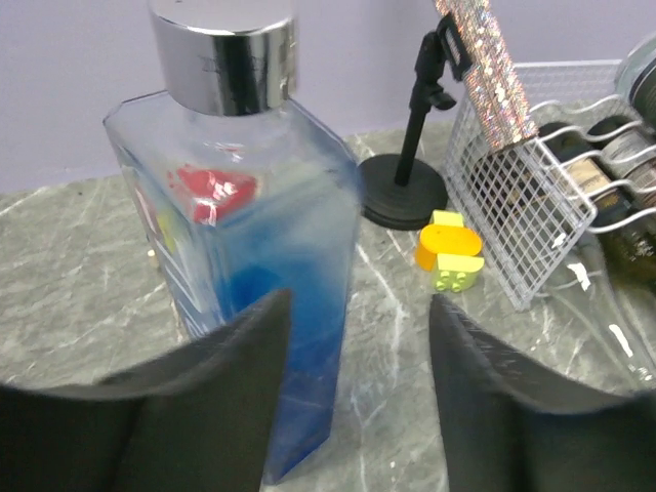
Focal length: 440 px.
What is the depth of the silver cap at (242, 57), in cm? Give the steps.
Real size ≈ 3.1 cm
Endpoints: (160, 57), (295, 57)
Size in the image = 295 - 160 = 135 px
Distance from the camera = focal length × real size / size in the image = 440 × 3.1 / 135 = 10.1 cm
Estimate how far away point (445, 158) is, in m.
0.52
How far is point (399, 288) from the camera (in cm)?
43.8
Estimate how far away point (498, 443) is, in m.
0.07
